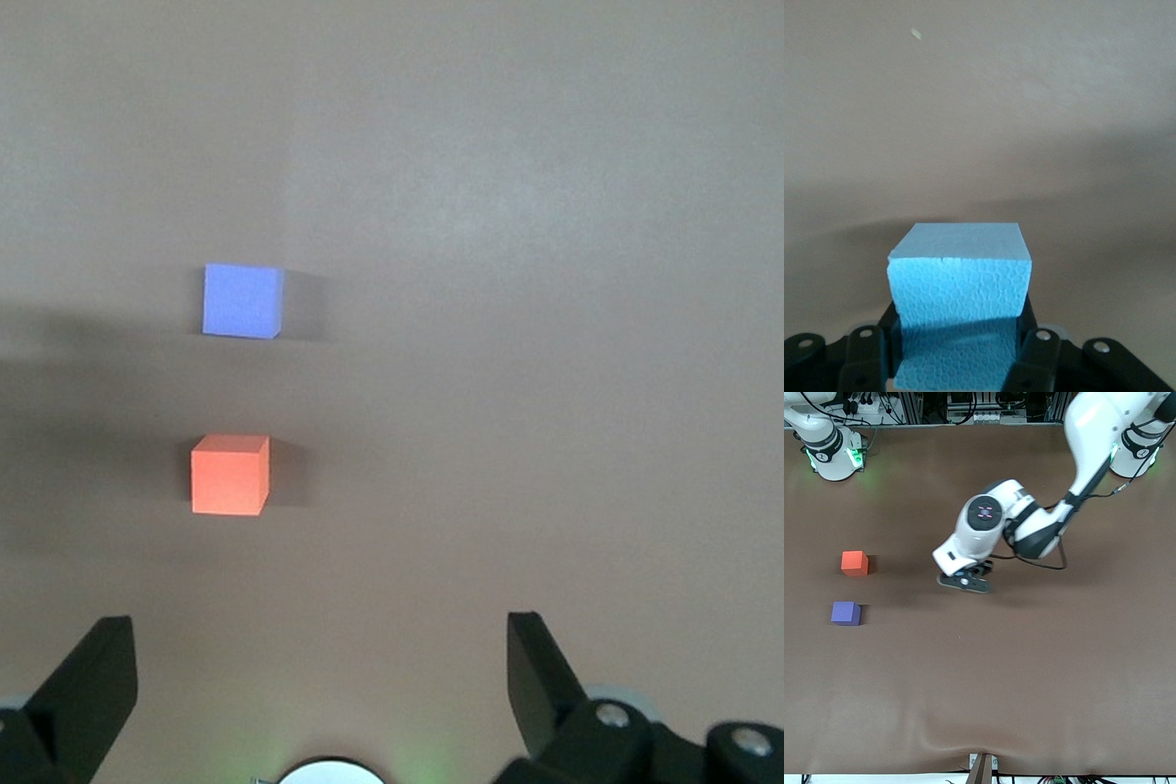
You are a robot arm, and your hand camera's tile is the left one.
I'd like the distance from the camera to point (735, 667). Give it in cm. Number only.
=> 69.7
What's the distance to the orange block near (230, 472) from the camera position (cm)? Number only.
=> 57.3
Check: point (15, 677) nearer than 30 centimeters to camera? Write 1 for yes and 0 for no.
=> 0
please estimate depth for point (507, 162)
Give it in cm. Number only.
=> 58.2
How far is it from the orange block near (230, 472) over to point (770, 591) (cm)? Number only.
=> 57.3
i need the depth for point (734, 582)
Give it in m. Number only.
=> 0.676
